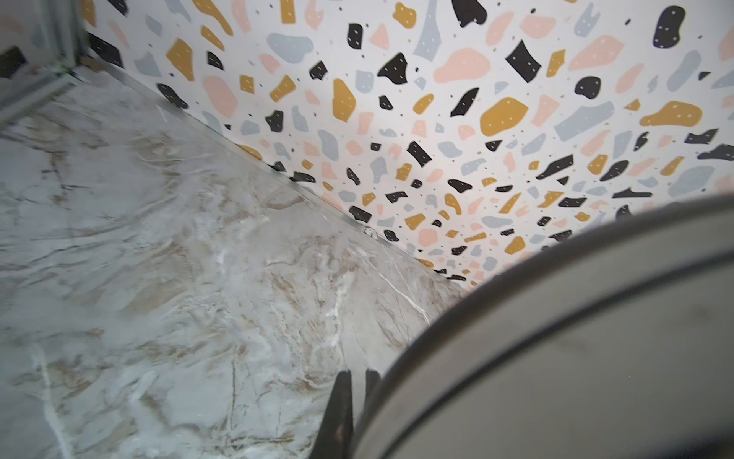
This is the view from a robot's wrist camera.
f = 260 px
<question>Looking at this photo, what's the depth of the spot at pixel (196, 410) (millimetres)? Roughly is fine. Return JSON.</question>
<answer>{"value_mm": 296}</answer>
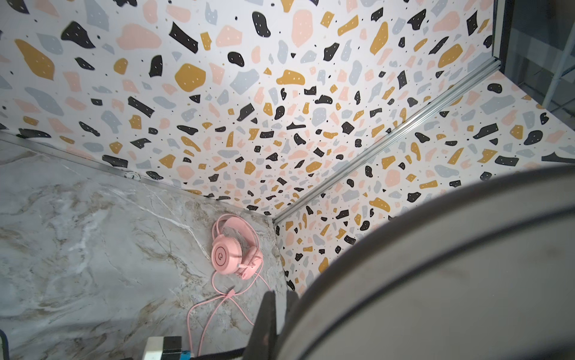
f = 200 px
<question>Looking at this photo, what's the depth of the spot at pixel (277, 236) (millimetres)? Roughly is fine. Return JSON.</question>
<answer>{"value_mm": 1014}</answer>
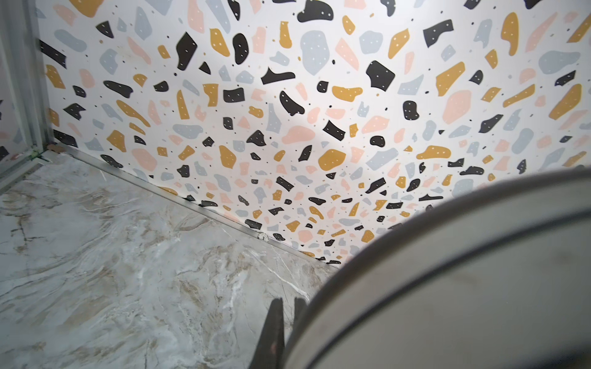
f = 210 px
<question>Looking at this photo, what's the depth of the spot at pixel (232, 324) (millimetres)? Roughly is fine. Return JSON.</question>
<answer>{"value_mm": 479}</answer>
